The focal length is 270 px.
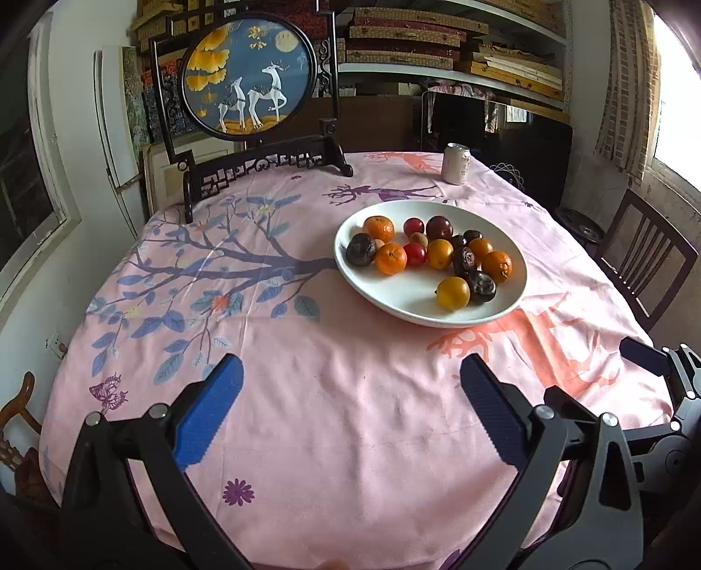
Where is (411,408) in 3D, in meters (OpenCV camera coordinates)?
(0.053, 0.113, 0.210)

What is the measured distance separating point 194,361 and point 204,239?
252 mm

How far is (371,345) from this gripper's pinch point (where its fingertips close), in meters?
0.14

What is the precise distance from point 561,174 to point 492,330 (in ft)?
5.15

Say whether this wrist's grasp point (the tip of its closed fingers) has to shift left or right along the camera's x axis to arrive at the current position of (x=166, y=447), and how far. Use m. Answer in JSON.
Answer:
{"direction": "left", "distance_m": 0.051}

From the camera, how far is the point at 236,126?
0.47 meters

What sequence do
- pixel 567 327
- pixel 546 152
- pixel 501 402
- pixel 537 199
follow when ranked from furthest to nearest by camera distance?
1. pixel 537 199
2. pixel 546 152
3. pixel 567 327
4. pixel 501 402

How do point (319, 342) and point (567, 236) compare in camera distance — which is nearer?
point (319, 342)

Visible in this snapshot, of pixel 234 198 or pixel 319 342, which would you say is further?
pixel 234 198

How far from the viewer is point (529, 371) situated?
0.736 ft

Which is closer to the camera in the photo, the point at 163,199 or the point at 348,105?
the point at 348,105

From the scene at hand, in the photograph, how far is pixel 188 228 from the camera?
1.502ft

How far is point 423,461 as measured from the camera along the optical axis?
17.3 cm

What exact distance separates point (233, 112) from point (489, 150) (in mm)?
1213

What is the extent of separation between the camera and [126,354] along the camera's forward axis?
23.7 centimetres

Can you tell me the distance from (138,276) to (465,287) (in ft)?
1.58

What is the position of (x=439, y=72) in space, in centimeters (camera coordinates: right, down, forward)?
(44.1, -102.2, 99.6)

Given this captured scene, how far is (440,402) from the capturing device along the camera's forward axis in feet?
0.70

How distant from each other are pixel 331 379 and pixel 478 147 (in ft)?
4.41

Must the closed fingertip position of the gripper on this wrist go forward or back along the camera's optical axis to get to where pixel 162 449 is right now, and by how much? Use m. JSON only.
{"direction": "back", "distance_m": 0.081}

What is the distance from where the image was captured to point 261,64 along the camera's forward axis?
0.41 m

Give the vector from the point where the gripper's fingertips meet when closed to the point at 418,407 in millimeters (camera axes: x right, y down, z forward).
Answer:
(60, 78, 81)

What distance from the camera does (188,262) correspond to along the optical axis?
0.37 m

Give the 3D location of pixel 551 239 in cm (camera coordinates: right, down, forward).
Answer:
(37.0, -7.1, 39.2)

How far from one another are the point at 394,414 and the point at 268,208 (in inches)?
16.24

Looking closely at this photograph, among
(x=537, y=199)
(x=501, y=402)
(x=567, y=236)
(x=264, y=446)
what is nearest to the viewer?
(x=501, y=402)

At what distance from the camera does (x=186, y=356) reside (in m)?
0.24
